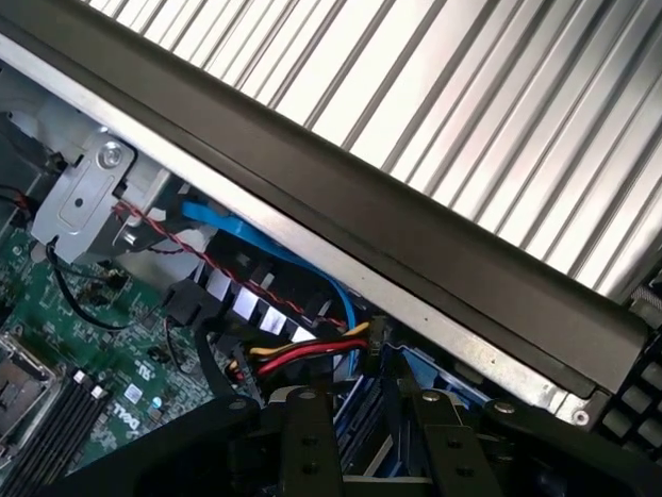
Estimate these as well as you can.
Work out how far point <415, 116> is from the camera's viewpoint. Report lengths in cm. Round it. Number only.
35
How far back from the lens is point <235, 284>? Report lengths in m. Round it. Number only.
0.25
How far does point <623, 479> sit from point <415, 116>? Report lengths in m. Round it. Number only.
0.32
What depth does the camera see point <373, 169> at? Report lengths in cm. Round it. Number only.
17
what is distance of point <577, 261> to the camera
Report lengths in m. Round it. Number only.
0.32
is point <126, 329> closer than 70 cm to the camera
yes
